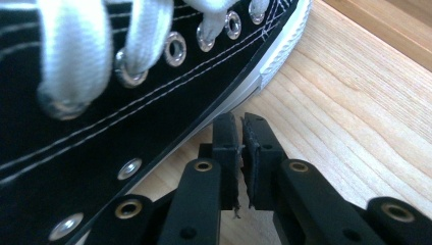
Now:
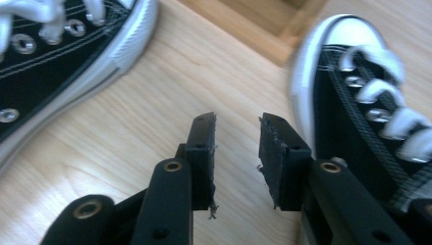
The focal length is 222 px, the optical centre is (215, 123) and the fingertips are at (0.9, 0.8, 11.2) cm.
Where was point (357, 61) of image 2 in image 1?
out of view
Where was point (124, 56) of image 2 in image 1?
[272, 72]
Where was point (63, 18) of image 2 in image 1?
[228, 8]
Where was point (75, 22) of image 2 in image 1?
[235, 17]
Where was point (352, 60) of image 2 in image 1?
out of view
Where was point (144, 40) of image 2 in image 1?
[291, 50]
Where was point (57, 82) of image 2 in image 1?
[196, 111]
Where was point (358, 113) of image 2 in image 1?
out of view
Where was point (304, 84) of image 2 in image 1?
out of view
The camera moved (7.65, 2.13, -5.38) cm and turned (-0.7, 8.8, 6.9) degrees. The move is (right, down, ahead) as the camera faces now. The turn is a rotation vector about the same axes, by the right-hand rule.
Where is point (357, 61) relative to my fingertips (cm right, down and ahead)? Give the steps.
In image 1: out of view, so can't triangulate
Depth by eye ≈ 18.8 cm
Right of the camera ≈ 12.2 cm
Down from the camera ≈ -5.2 cm
Offset = (right, down, depth) - fingertips = (12.2, -5.2, 18.8) - (0.9, 0.8, 11.2) = (11.3, -6.0, 7.6) cm
Between the fingers? no
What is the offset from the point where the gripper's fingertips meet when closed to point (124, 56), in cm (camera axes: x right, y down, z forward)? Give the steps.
In image 1: (272, 72)
Lens distortion: small
Corrected for the turn = (272, 72) rotated by (0.7, -8.8, -6.9) degrees = (230, 66)
Disparity in x = 230 - 124 = 106 px
Pixels from centre = 230 - 215 = 15 px
Depth = (focal length · move right - pixels from centre · move ahead) / disparity = (222 · 7.65 - 15 · (-5.38)) / 106 = (1698.3 - (-80.7)) / 106 = 1779 / 106 = 16.8 cm
Right of the camera = (x - centre x) · depth / focal length = (124 - 215) · 16.8 / 222 = -6.9 cm
Down from the camera = (y - centre y) · depth / focal length = (56 - 123) · 16.8 / 222 = -5.1 cm
Offset = (right, down, depth) - fingertips = (-6.9, -5.1, 16.8) - (0.9, 0.8, 11.2) = (-7.8, -5.9, 5.6) cm
Between the fingers? no
